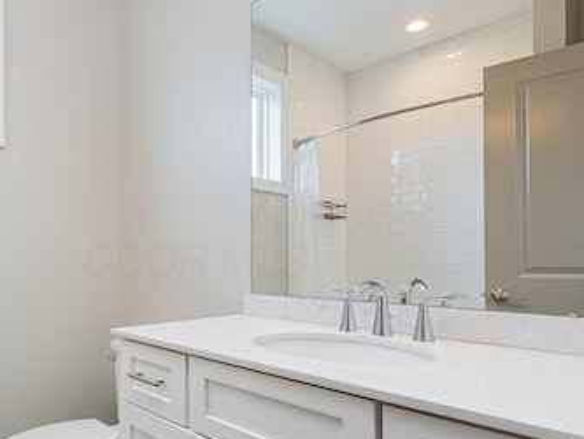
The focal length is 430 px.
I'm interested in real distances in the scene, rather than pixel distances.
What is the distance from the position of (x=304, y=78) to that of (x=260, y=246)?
574 millimetres

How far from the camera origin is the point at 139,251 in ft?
6.42

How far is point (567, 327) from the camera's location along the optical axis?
1.01 meters

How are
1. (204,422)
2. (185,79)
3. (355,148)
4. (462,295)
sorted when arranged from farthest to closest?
(185,79)
(355,148)
(462,295)
(204,422)

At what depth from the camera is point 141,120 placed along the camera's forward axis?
1990 millimetres

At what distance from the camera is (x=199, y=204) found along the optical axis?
5.60ft

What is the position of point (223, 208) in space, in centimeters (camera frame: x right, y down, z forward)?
(-28, -4, 162)

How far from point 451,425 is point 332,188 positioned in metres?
0.90

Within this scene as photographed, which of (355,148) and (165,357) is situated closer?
(165,357)

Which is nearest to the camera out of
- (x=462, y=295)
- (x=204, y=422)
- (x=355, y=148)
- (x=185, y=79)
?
(x=204, y=422)

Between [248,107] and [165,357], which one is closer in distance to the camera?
[165,357]

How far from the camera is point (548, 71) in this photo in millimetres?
1097

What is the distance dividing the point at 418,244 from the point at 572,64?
481 millimetres

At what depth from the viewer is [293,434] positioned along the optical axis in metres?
0.75

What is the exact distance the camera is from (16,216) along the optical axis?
1659mm

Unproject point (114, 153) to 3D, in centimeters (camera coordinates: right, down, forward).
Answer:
(-92, -34, 209)

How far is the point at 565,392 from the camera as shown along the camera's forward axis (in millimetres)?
704

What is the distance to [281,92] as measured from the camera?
5.01ft

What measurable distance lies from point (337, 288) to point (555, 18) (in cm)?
79

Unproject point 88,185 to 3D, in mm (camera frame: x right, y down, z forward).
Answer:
(-1006, -173, 1953)

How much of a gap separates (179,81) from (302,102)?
0.64m

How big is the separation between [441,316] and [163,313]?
3.73ft

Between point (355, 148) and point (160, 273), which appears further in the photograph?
point (160, 273)
